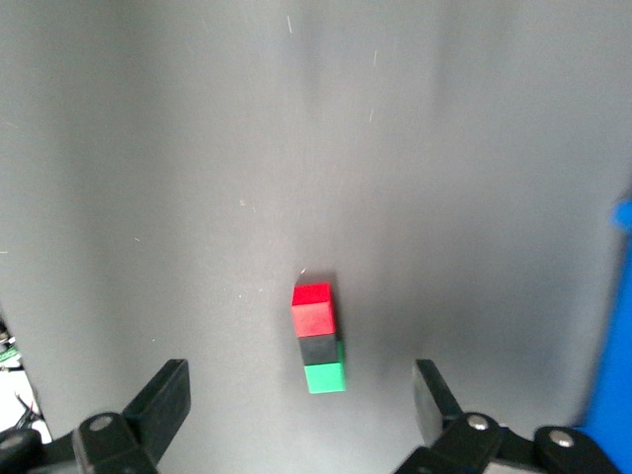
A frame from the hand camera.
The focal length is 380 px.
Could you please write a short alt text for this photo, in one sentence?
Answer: A few small coloured blocks sit close together on a plain grey surface, with black gripper fingers at the bottom edge.
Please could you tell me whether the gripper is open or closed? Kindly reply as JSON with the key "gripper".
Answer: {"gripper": "open"}
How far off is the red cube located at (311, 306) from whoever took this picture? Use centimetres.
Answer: 32.9
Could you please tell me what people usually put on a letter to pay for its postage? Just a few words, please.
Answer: A postage stamp.
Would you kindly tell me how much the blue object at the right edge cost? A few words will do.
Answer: Sorry, the photo can't show that.
